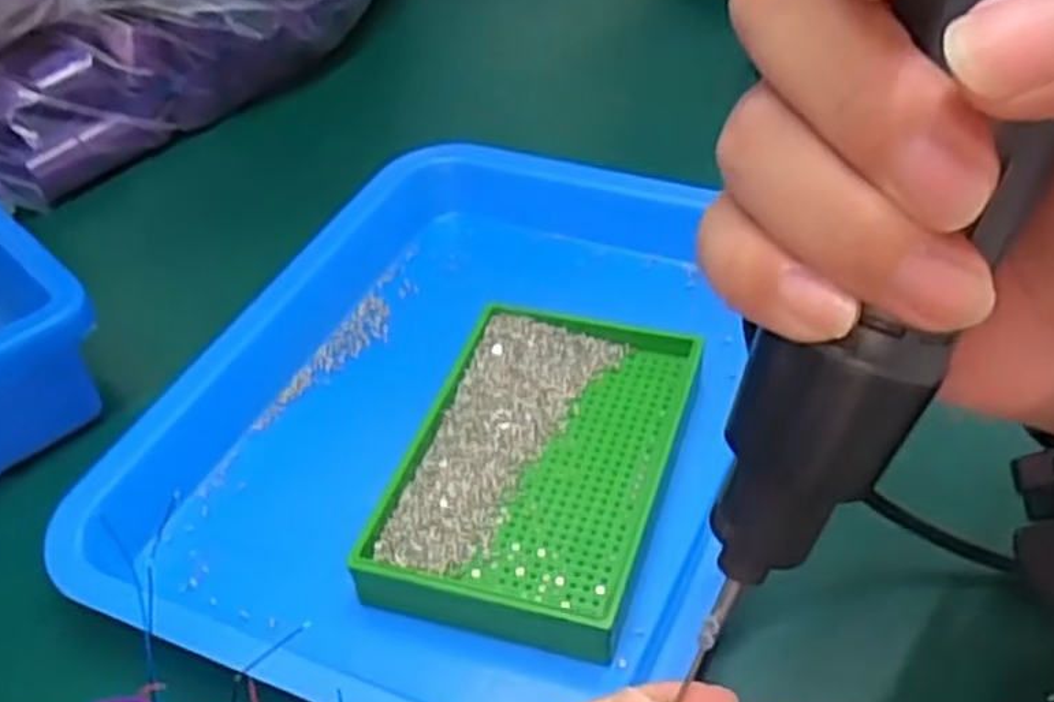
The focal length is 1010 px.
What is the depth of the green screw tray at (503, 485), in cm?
36.8
